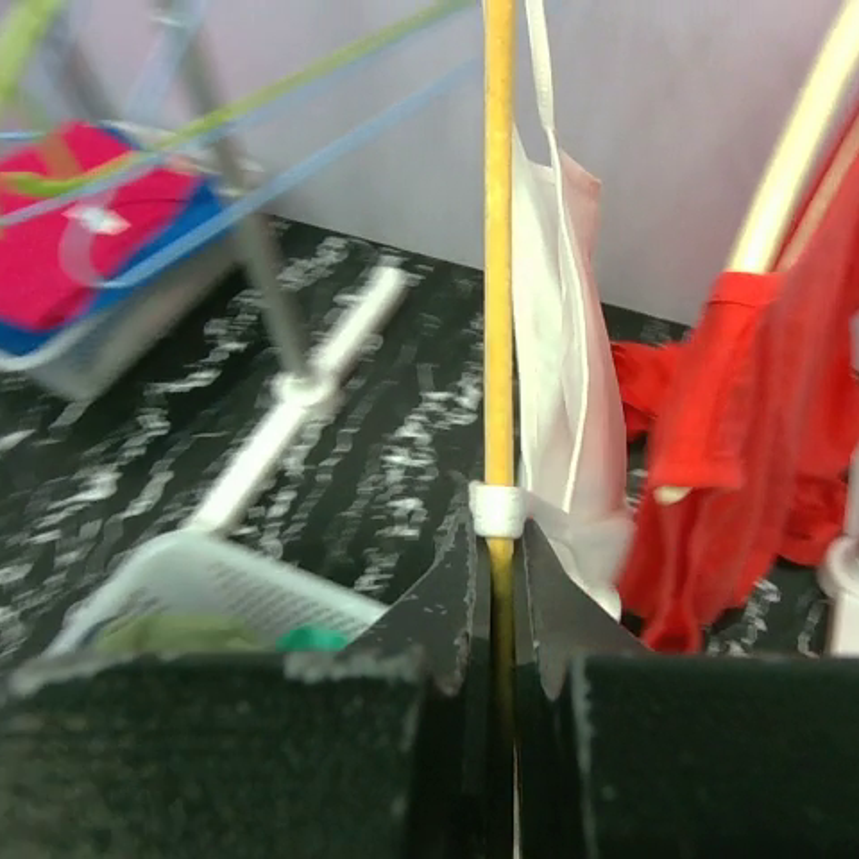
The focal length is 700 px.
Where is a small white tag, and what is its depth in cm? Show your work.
Position in the image: (97, 219)
Edges: (68, 210), (124, 229)
Size in pixels = √((124 - 68)² + (229 - 210)²) = 59 px
True size ≈ 6.3 cm
Distance from the camera = focal length × true size / size in pixels = 700 × 6.3 / 59 = 74.7 cm
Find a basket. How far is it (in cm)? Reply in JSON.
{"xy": [188, 571], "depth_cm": 52.8}
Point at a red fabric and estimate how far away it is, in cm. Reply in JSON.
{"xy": [13, 278], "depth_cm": 68.0}
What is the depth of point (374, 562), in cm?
61.9
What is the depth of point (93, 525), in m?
0.65
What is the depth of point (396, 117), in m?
0.70
